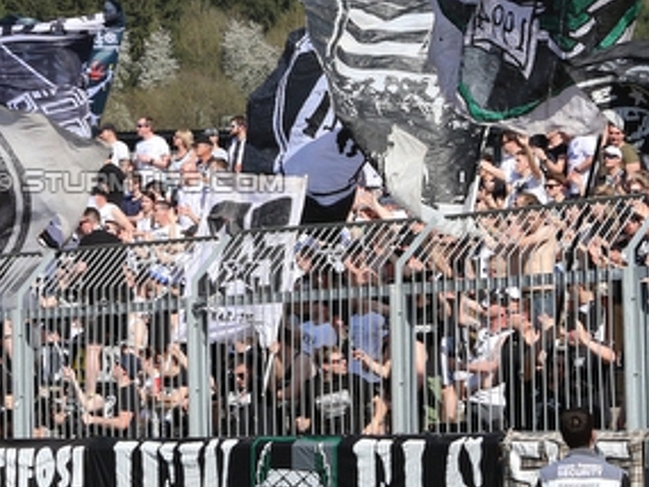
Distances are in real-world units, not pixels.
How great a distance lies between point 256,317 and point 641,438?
309 cm

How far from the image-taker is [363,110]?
17328 mm

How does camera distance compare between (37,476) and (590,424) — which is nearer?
(590,424)

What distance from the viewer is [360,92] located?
17324mm

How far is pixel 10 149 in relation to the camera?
20.0 metres

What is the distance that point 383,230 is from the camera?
16212 mm

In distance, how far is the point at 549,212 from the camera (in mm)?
15371

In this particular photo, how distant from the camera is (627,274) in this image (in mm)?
14955

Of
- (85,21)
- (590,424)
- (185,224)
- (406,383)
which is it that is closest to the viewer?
(590,424)

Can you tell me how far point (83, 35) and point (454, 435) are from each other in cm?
841

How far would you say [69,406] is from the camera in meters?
18.1

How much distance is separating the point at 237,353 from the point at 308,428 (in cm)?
79

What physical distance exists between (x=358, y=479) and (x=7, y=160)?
515 centimetres

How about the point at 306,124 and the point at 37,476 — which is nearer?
the point at 37,476

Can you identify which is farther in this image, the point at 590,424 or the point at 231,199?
the point at 231,199

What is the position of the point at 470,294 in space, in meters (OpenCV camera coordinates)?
(0.89, 0.31, 15.73)

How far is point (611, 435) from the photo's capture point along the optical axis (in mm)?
15121

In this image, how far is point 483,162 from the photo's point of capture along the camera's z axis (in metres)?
21.1

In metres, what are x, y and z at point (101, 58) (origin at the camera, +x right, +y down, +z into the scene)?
(-2.06, -1.71, 23.36)

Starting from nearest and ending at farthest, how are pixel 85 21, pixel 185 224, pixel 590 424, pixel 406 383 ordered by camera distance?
1. pixel 590 424
2. pixel 406 383
3. pixel 185 224
4. pixel 85 21

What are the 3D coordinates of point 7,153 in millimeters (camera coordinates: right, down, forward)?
(-2492, -708, 19924)

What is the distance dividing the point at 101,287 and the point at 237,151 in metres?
8.61

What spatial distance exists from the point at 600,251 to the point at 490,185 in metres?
5.26
